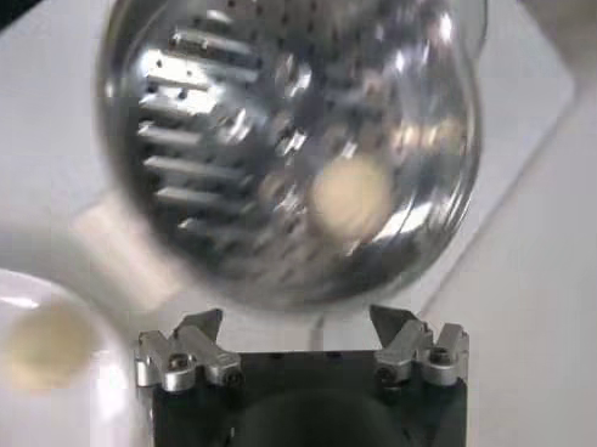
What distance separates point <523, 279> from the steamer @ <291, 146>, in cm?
46.6 centimetres
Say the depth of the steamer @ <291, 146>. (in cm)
35.5 centimetres
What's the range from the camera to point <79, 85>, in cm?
43.9 centimetres
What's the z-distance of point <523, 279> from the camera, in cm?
62.1 centimetres
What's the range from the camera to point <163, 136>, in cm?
32.1 centimetres
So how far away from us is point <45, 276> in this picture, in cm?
41.9 centimetres
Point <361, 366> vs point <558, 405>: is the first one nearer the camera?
Yes
